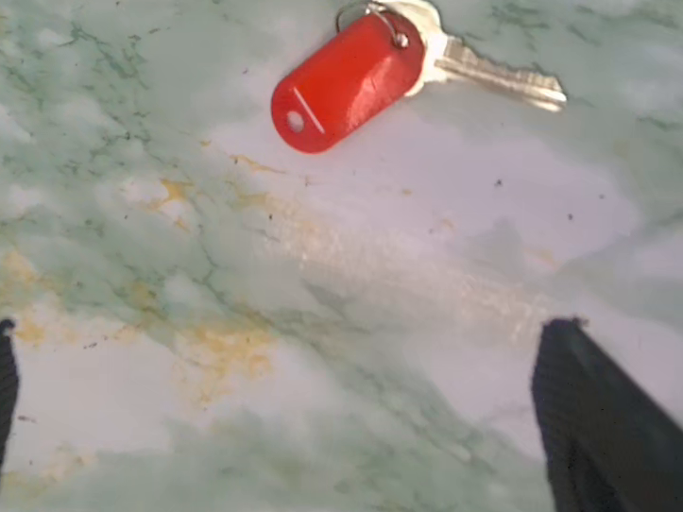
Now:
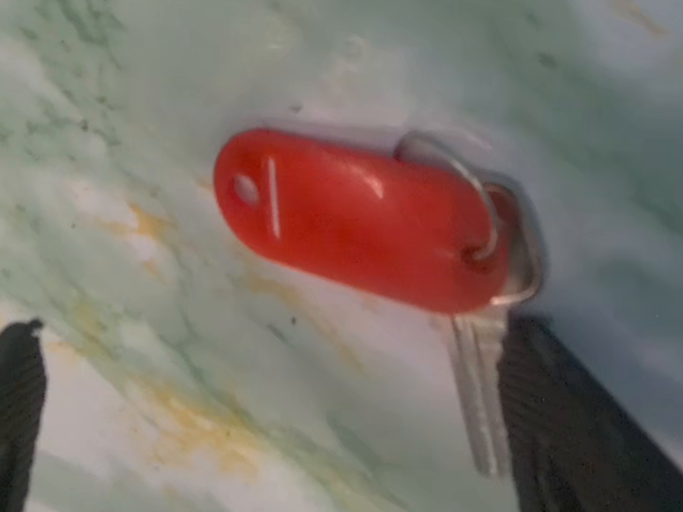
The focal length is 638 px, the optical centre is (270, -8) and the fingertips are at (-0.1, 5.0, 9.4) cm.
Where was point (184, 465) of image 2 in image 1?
[224, 391]
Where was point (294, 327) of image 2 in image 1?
[271, 222]
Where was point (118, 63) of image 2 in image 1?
[145, 85]
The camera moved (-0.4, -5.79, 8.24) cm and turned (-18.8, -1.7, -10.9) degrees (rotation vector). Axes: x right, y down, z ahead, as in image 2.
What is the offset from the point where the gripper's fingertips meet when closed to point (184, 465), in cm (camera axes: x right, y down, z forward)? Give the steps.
Same point in image 1: (224, 391)
Lens distortion: small
Corrected for the turn = (224, 391) rotated by (18.8, 1.7, 10.9) degrees = (201, 131)
Disparity in y = 131 - 465 = -334 px
Pixels from centre = 131 - (-8) = 139 px
Depth = (focal length * move down - pixels from centre * move ahead) / disparity = (638 * (-5.79) - 139 * 8.24) / (-334) = (-3694.02 - 1145.36) / (-334) = -4839.38 / (-334) = 14.5 cm
Right of the camera ~ -2.0 cm
Down from the camera ~ 10.1 cm
From the fingertips = (right, down, depth) - fingertips = (-2.0, 10.1, 14.5) - (-0.1, 5.0, 9.4) = (-1.9, 5.1, 5.1) cm
Between the fingers? no
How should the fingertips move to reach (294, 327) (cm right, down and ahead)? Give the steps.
Same point in image 1: (271, 222)
Lens distortion: small
Corrected for the turn = (271, 222) rotated by (18.8, 1.7, 10.9) degrees = (268, 3)
Disparity in y = 3 - 327 = -324 px
Pixels from centre = 3 - (-8) = 11 px
Depth = (focal length * move down - pixels from centre * move ahead) / disparity = (638 * (-5.79) - 11 * 8.24) / (-324) = (-3694.02 - 90.64) / (-324) = -3784.66 / (-324) = 11.7 cm
Right of the camera ~ 0.4 cm
Down from the camera ~ 5.8 cm
From the fingertips = (right, down, depth) - fingertips = (0.4, 5.8, 11.7) - (-0.1, 5.0, 9.4) = (0.5, 0.8, 2.3) cm
Between the fingers? no
